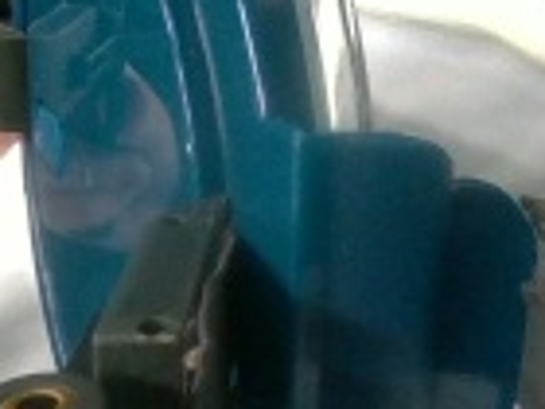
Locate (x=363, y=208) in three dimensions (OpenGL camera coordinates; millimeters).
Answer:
(9, 0, -87)

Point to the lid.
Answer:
(114, 56)

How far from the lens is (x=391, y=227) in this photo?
88 mm

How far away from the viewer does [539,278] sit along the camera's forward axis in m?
0.092

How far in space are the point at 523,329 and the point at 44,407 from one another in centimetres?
5.8

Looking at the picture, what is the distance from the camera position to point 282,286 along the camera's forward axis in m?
0.088

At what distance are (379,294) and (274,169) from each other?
0.017 metres

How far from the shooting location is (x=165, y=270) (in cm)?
8.0

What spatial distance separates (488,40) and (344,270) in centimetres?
22.7

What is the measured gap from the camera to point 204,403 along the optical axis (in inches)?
3.00

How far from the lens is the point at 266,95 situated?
0.089m

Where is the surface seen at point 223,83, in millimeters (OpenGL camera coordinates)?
(-5, 14, -96)

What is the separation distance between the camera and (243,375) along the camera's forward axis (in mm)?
95

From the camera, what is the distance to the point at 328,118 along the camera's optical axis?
0.091 metres

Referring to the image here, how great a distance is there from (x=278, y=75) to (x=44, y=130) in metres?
0.121
